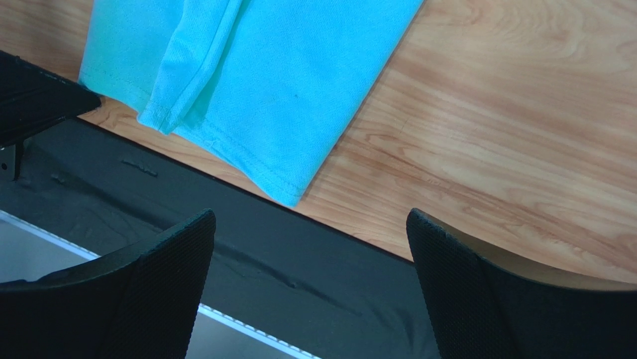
Prompt: How far off is pixel (537, 92) from whoever took this picture?
Options: 8.2 centimetres | 12.7 centimetres | 19.5 centimetres
Response: 19.5 centimetres

Prompt: Say which is more distant from the camera: pixel (356, 251) or pixel (175, 252).
Options: pixel (356, 251) | pixel (175, 252)
Response: pixel (356, 251)

Prompt: Between pixel (335, 211) and pixel (19, 151), which is at greater depth?
Options: pixel (19, 151) | pixel (335, 211)
Response: pixel (19, 151)

Prompt: How far is pixel (335, 211) to pixel (356, 251)?
Options: 5.8 centimetres | 3.5 centimetres
Response: 3.5 centimetres

Prompt: What's the camera's distance to pixel (56, 41)?
Options: 25.2 centimetres | 12.8 centimetres | 49.5 centimetres | 6.5 centimetres
Response: 25.2 centimetres

Prompt: Are the camera and pixel (176, 149) separated by more than 10 centimetres?
Options: No | Yes
Response: Yes

